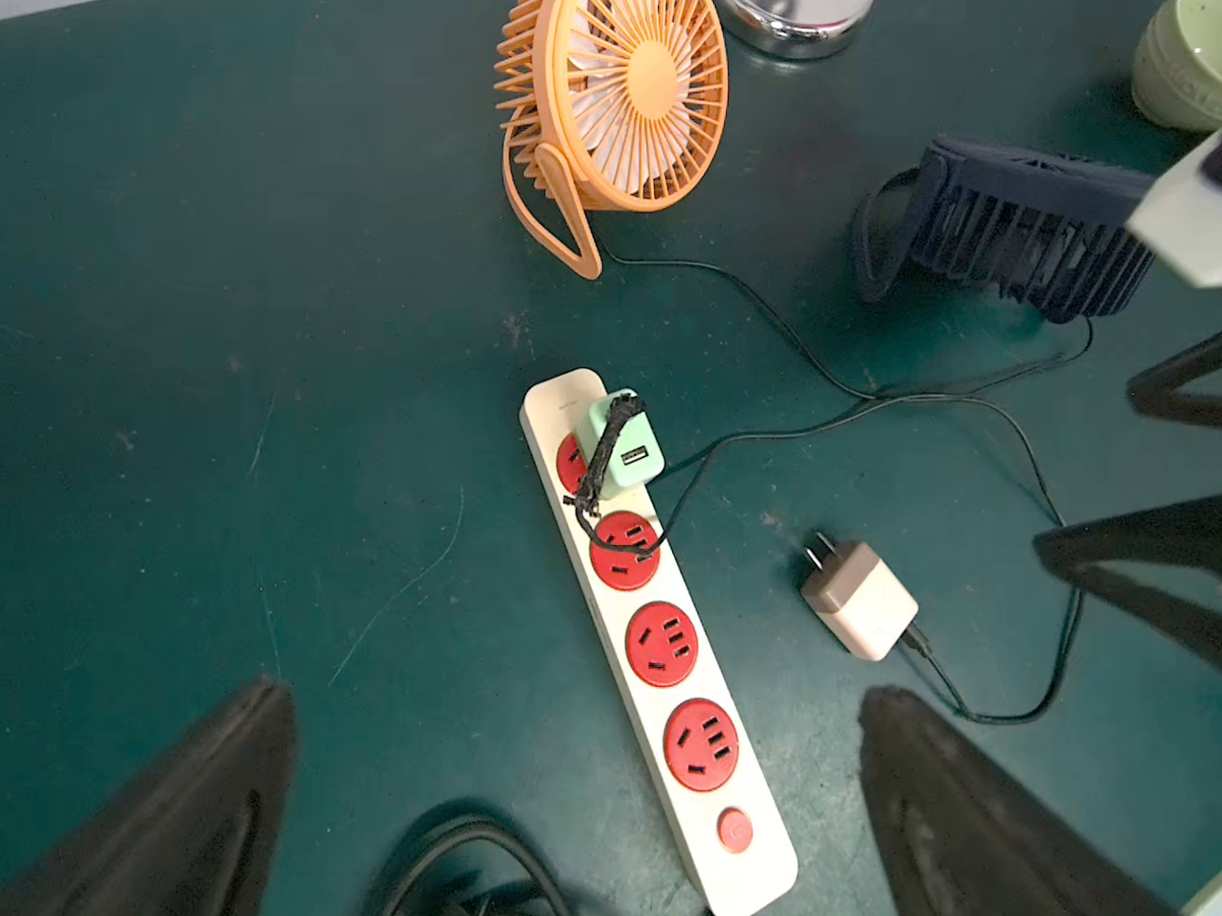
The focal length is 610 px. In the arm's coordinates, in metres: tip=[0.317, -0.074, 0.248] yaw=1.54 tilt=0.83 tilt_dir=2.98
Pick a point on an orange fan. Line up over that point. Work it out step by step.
Orange fan: at (615, 54)
Where the gripper would land: (513, 645)
Error right in the picture ≈ 0.038 m
Error up in the picture ≈ 0.264 m
Picture right, in the arm's axes = (cos(yaw), sin(yaw)) = (cos(1.54), sin(1.54)) = (0.031, 1.000)
Picture up, in the arm's axes = (-sin(yaw), cos(yaw)) = (-1.000, 0.031)
Move = error right * picture right + error up * picture up = 0.038 * (0.031, 1.000) + 0.264 * (-1.000, 0.031) = (-0.263, 0.046) m
Goal = tip + move = (0.317, -0.074) + (-0.263, 0.046) = (0.054, -0.028) m
Distance to move = sqrt((-0.263)^2 + 0.046^2) = 0.267 m
Lined up before the move (within 0.02 m)? 0.267 >= 0.02, so no
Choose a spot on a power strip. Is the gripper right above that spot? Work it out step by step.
Power strip: at (693, 739)
Where the gripper would land: (513, 645)
Error right in the picture ≈ 0.084 m
Error up in the picture ≈ -0.037 m
Picture right, in the arm's axes = (cos(yaw), sin(yaw)) = (cos(1.54), sin(1.54)) = (0.031, 1.000)
Picture up, in the arm's axes = (-sin(yaw), cos(yaw)) = (-1.000, 0.031)
Move = error right * picture right + error up * picture up = 0.084 * (0.031, 1.000) + (-0.037) * (-1.000, 0.031) = (0.040, 0.083) m
Goal = tip + move = (0.317, -0.074) + (0.040, 0.083) = (0.357, 0.009) m
Distance to move = sqrt(0.040^2 + 0.083^2) = 0.092 m
Lined up (within 0.02 m)? 0.092 >= 0.02, so no
